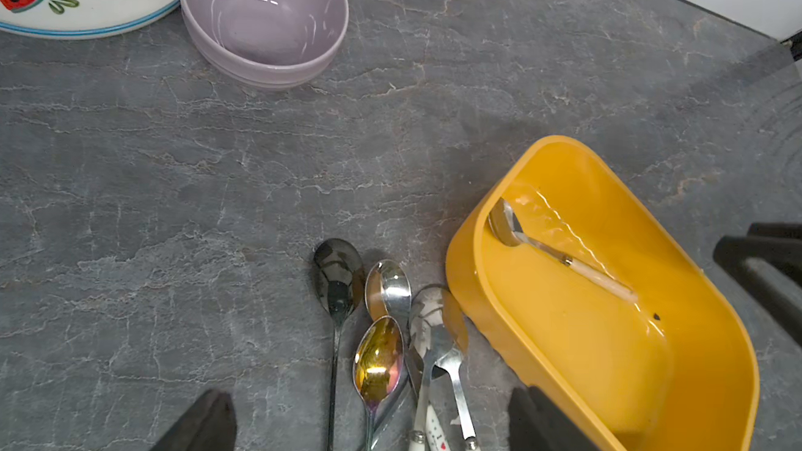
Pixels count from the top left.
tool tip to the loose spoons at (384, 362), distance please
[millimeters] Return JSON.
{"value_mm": 191}
